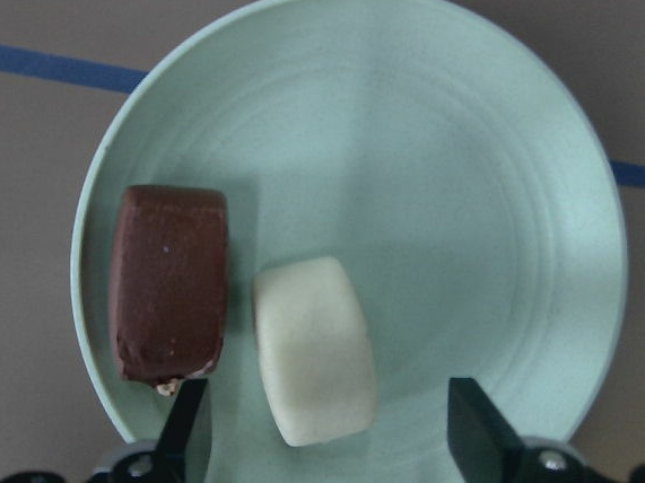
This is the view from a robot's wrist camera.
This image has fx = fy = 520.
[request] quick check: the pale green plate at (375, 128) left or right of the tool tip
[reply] right
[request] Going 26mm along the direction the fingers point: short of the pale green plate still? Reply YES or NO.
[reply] YES
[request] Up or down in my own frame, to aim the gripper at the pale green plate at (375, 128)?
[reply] up
